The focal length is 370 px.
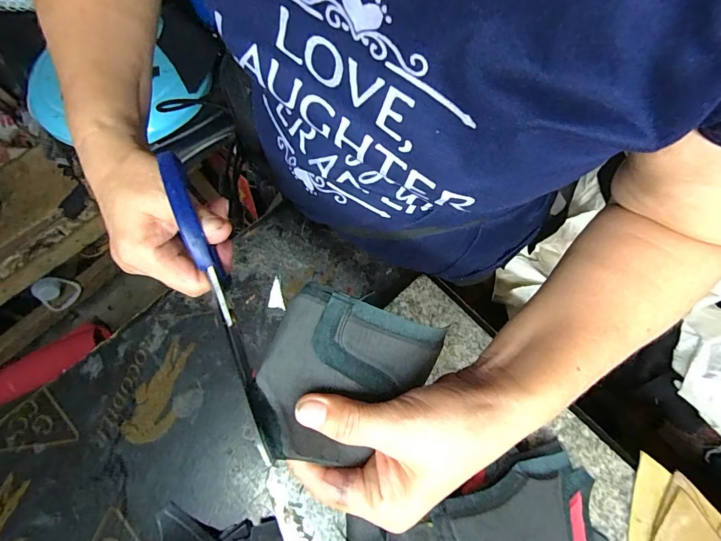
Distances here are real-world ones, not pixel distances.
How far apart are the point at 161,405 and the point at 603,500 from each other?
43.3 cm

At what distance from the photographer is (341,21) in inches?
7.20

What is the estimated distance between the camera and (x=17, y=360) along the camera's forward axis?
3.367 feet

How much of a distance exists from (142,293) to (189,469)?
0.976 metres

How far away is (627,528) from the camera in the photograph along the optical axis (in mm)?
318

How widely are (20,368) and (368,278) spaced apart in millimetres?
1177

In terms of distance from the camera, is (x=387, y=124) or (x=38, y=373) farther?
(x=38, y=373)

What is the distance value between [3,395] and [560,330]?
1468mm

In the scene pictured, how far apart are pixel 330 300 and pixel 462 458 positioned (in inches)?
4.21

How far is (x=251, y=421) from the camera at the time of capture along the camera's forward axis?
0.381m

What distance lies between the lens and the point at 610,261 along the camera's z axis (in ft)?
0.794

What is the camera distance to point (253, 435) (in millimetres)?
378

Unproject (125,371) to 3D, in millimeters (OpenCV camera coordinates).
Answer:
(-254, 110, 401)

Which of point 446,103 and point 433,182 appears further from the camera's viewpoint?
point 433,182

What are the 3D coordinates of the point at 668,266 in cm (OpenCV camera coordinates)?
(19.3, -0.2, 23.2)

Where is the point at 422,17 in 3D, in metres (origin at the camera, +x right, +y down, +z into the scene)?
(0.027, -0.110, 0.162)

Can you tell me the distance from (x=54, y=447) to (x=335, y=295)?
1.247 ft

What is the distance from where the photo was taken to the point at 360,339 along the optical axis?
20.8 cm

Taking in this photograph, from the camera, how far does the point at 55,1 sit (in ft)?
0.816

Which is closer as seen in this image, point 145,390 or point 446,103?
point 446,103

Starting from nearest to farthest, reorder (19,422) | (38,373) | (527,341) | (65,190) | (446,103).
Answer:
(446,103) → (527,341) → (19,422) → (65,190) → (38,373)

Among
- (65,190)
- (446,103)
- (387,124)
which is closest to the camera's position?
(446,103)

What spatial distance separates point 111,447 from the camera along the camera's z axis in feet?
1.241
